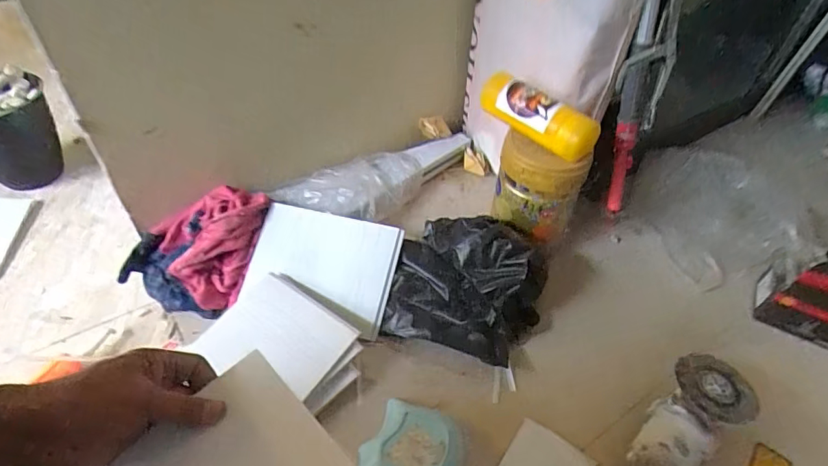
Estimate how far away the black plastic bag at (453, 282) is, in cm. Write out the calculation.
Edges: (393, 277), (539, 319)
True size ≈ 21.6 cm
Size in the image = √((539 − 393)² + (319 − 277)²) = 152 px
Focal length ≈ 500 px
Distance = focal length × true size ÷ size in the image = 500 × 21.6 ÷ 152 = 71.1 cm
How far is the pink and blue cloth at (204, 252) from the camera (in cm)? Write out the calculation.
Edges: (221, 185), (176, 312)
True size ≈ 19.4 cm
Size in the image = √((221 − 176)² + (312 − 185)²) = 135 px
Distance = focal length × true size ÷ size in the image = 500 × 19.4 ÷ 135 = 71.9 cm
